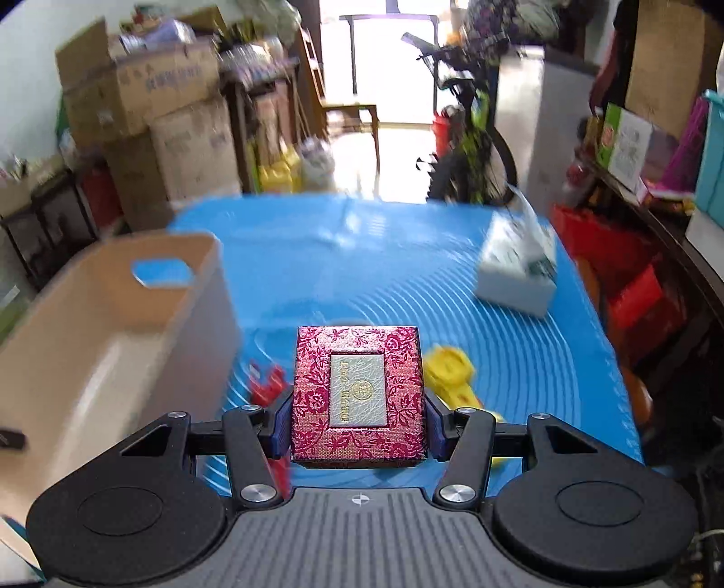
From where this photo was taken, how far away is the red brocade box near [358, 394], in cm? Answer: 11.5cm
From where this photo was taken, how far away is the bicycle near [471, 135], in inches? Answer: 32.7in
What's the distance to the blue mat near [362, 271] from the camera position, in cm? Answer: 41.2cm
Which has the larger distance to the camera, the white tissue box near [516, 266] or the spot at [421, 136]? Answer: the spot at [421, 136]
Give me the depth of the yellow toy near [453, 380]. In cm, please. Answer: 26.4cm
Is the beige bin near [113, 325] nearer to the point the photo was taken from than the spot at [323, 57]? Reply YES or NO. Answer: YES
